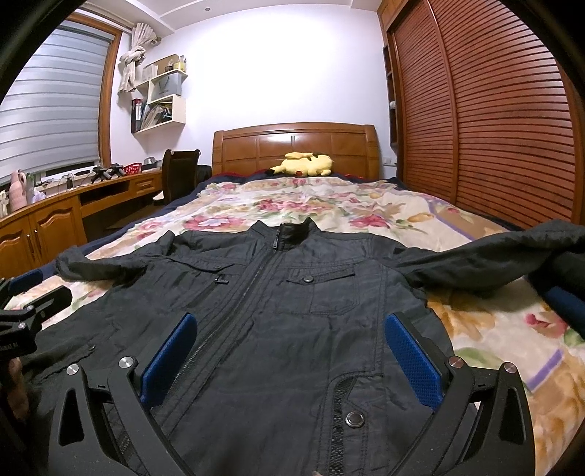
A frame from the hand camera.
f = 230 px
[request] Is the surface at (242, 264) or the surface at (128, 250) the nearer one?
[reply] surface at (242, 264)
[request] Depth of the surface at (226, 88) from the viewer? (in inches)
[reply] 63.3
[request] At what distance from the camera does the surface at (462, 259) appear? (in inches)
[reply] 7.4
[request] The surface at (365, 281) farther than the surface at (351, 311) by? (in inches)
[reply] 1.5
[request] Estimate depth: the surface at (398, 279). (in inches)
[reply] 8.6
